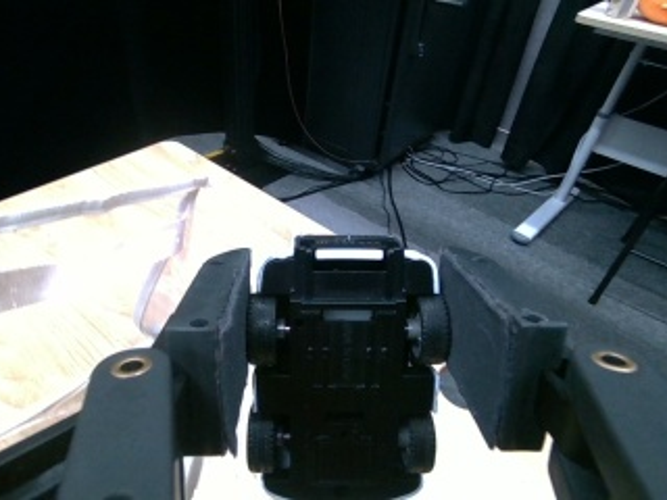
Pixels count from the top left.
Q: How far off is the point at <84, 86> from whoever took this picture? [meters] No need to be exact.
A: 1.2 m
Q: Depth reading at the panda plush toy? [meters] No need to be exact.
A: I can't find the panda plush toy in this picture.
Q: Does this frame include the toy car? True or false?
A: True
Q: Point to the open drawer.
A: I can't find the open drawer in this picture.
